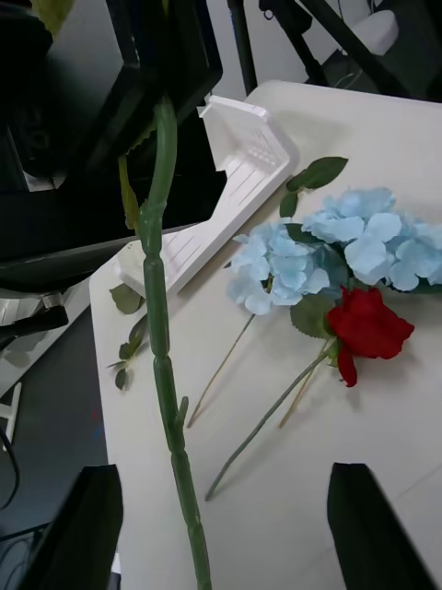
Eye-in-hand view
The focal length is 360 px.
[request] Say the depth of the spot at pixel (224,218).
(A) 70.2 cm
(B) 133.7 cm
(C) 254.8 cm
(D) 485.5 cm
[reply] A
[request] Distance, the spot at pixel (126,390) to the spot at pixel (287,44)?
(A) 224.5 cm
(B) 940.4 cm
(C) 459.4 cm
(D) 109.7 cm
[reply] A
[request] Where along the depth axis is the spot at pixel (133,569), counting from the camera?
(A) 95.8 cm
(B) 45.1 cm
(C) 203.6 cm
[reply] B
